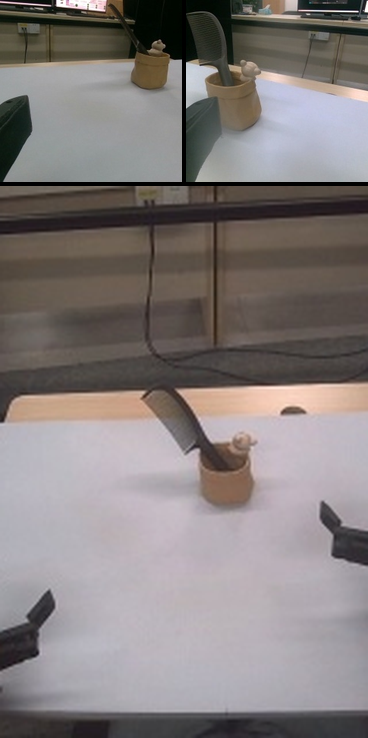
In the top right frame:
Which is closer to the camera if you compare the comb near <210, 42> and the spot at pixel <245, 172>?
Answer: the spot at pixel <245, 172>
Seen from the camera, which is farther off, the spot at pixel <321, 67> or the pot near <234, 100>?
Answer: the spot at pixel <321, 67>
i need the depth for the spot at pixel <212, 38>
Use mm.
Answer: approximately 293 mm
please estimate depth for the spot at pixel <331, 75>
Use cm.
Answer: approximately 149.7 cm
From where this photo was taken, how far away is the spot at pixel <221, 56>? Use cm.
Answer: approximately 28.7 cm
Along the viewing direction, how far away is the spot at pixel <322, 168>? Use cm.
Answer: approximately 20.6 cm
